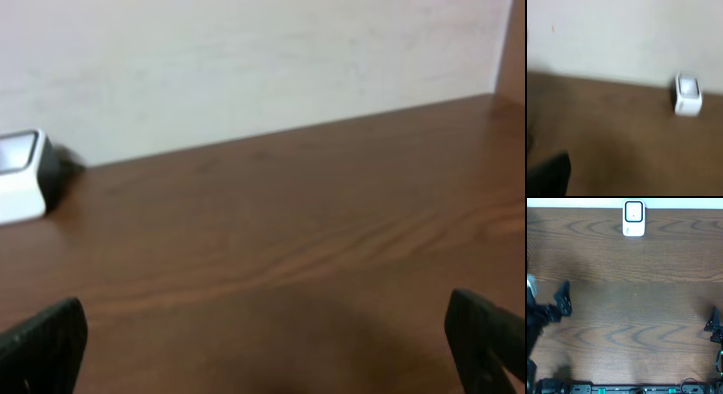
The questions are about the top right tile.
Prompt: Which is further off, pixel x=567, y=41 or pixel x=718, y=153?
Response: pixel x=567, y=41

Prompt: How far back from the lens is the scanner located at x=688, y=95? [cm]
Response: 55.0cm

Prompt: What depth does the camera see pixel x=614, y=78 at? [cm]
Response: 66.4cm

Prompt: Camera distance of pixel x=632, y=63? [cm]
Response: 61.7cm

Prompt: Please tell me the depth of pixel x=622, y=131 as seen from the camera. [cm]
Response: 50.8cm

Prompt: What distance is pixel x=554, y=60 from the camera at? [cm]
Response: 63.2cm

